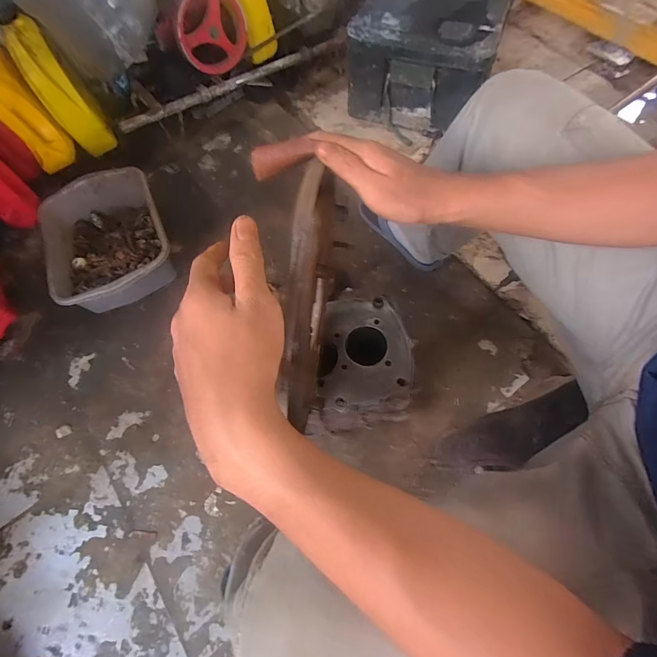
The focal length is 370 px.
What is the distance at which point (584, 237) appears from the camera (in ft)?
1.039

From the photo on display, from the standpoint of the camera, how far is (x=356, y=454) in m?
0.733

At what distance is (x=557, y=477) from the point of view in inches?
13.32

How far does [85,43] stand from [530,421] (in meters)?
1.197

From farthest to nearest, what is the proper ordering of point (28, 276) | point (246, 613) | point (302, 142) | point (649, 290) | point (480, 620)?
1. point (28, 276)
2. point (649, 290)
3. point (302, 142)
4. point (246, 613)
5. point (480, 620)

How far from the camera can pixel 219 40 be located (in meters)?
0.955

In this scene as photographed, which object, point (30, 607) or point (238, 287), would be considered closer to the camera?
point (238, 287)

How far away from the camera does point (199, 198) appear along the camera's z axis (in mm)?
1038

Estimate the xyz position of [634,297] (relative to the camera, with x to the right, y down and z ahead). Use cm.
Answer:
(30.6, -3.1, 37.8)

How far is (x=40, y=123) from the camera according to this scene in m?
0.928

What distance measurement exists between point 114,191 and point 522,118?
93.1cm

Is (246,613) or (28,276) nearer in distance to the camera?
(246,613)

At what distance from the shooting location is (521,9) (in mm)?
1313

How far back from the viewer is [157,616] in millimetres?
643

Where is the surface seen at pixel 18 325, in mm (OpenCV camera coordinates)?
(-726, -7, 861)

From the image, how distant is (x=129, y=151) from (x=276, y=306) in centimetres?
114.9

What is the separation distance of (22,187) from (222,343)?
1081 millimetres

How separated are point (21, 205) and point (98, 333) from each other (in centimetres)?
41.0

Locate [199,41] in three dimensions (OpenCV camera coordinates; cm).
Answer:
(-33.0, -73.1, 92.9)

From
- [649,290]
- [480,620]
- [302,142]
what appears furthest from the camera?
[649,290]

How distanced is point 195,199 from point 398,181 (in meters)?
0.889

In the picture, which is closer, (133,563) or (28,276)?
(133,563)

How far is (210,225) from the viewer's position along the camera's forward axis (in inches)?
38.87
